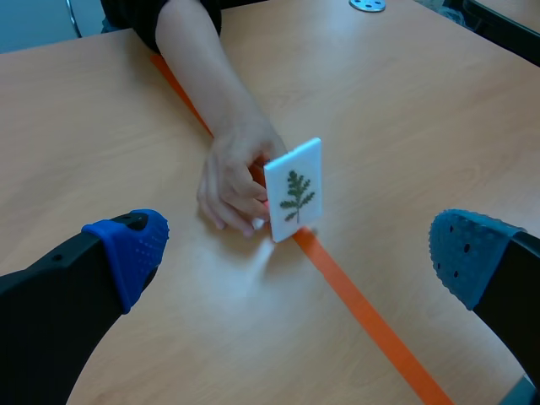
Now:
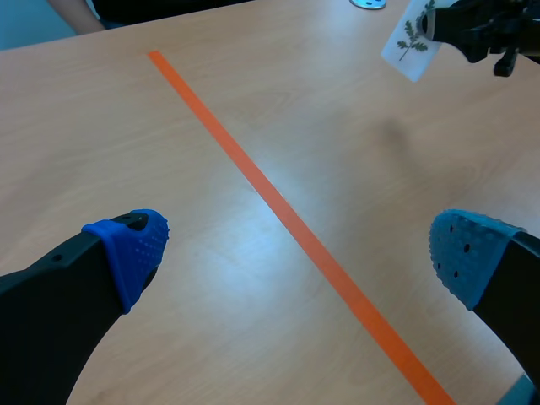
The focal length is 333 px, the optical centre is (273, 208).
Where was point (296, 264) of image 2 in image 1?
[296, 266]
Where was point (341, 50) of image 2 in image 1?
[341, 51]
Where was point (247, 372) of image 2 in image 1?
[247, 374]
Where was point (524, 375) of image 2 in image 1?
[524, 377]
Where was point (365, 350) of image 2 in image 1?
[365, 352]
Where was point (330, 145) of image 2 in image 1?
[330, 147]
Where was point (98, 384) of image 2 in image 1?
[99, 386]
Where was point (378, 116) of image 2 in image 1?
[378, 118]
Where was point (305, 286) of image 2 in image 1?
[305, 288]
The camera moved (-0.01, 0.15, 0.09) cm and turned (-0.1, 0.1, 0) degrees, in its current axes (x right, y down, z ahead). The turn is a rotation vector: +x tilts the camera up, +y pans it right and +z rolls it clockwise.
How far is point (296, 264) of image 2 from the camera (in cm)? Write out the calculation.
Same point in image 1: (296, 266)
Lens distortion: small
Corrected for the turn = (296, 266) rotated by (0.1, -0.1, 0) degrees = (295, 265)
Disparity in x = 295 - 296 = -1 px, too small to triangulate
Depth ≈ 31.3 cm
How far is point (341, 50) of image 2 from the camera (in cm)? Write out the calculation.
Same point in image 1: (341, 51)
Lens distortion: small
Corrected for the turn = (341, 51) rotated by (0.1, -0.1, 0) degrees = (340, 50)
Disparity in x = 340 - 341 = -1 px, too small to triangulate
Depth ≈ 52.6 cm
